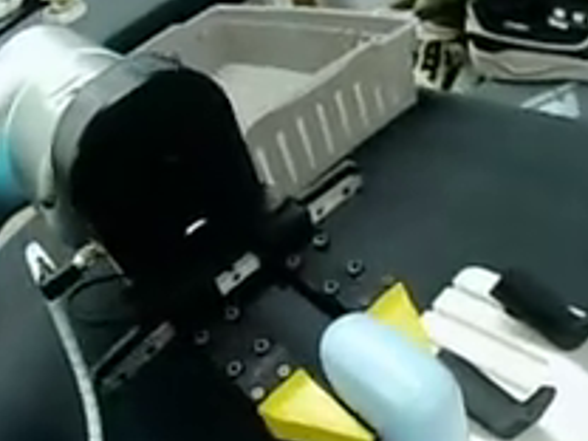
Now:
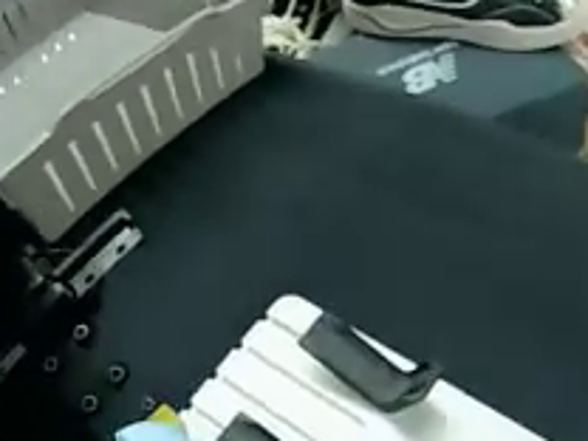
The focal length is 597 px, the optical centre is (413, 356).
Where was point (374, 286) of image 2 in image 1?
[546, 262]
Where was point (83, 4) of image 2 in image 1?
[231, 56]
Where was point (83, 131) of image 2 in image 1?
[269, 140]
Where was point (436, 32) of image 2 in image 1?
[556, 74]
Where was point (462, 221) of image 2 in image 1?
out of view
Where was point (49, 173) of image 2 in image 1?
hidden
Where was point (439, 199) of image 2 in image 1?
out of view
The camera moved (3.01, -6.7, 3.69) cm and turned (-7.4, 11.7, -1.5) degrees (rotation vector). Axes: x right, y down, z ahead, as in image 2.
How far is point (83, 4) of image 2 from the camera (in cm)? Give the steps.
In image 1: (231, 56)
Lens distortion: too large to triangulate
Depth by eye ≈ 49.9 cm
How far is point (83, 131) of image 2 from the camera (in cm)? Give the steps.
In image 1: (269, 140)
Lens distortion: too large to triangulate
Depth by eye ≈ 31.2 cm
